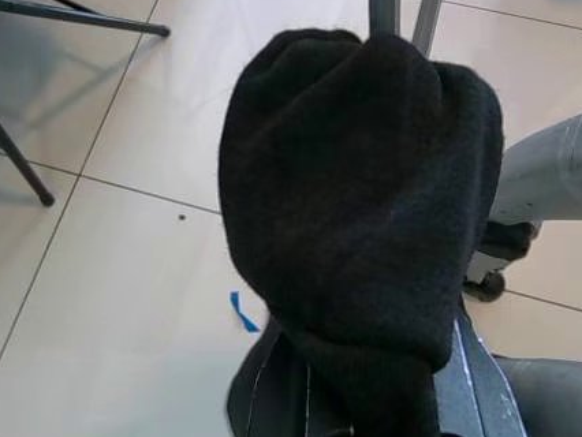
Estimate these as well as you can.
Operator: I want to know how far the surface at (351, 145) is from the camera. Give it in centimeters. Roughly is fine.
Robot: The camera is 7 cm from the surface at (351, 145).
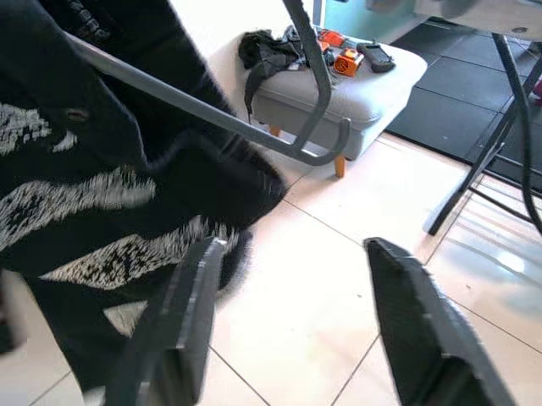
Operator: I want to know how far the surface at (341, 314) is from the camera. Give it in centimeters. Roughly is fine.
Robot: The camera is 94 cm from the surface at (341, 314).
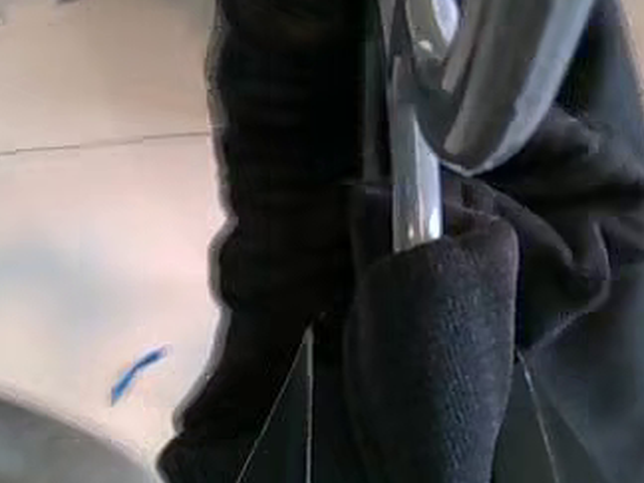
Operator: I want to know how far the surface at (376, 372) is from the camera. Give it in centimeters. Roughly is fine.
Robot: The camera is 8 cm from the surface at (376, 372).
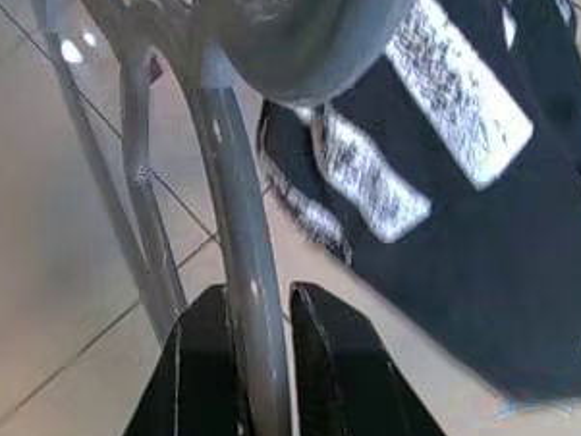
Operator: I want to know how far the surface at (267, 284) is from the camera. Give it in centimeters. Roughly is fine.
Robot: The camera is 9 cm from the surface at (267, 284).
